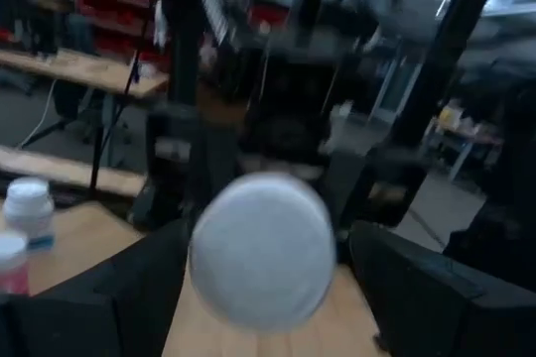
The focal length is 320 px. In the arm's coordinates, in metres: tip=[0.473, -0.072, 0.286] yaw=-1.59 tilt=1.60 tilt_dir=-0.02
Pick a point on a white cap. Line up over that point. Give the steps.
White cap: at (262, 257)
Where the gripper would land: (276, 236)
Gap right in the image ≈ -0.006 m
Gap up in the image ≈ -0.015 m
Image right, in the arm's axes = (cos(yaw), sin(yaw)) = (cos(-1.59), sin(-1.59)) = (-0.019, -1.000)
Image up, in the arm's axes = (-sin(yaw), cos(yaw)) = (1.000, -0.019)
Move = gap right · image right + gap up · image up = -0.006 · (-0.019, -1.000) + (-0.015) · (1.000, -0.019) = (-0.015, 0.006) m
Target = tip + move = (0.473, -0.072) + (-0.015, 0.006) = (0.458, -0.066) m
Distance to move = √((-0.015)² + 0.006²) = 0.016 m
Lined up before moving (within 0.02 m)? 0.016 < 0.02, so yes
